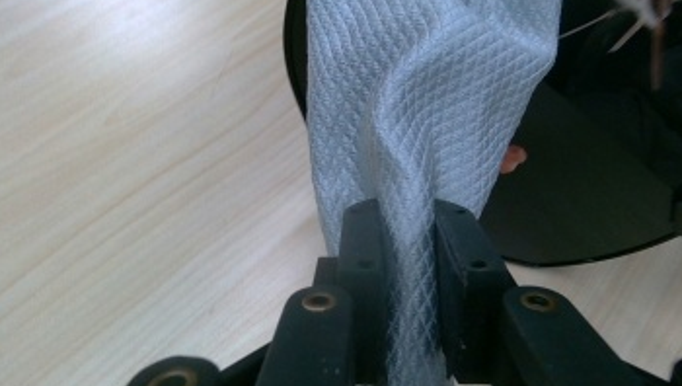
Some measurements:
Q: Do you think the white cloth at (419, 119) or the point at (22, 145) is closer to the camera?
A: Going with the white cloth at (419, 119).
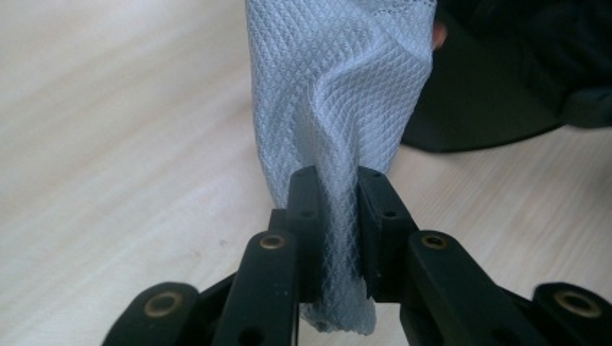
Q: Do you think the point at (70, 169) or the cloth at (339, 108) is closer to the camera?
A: Going with the cloth at (339, 108).
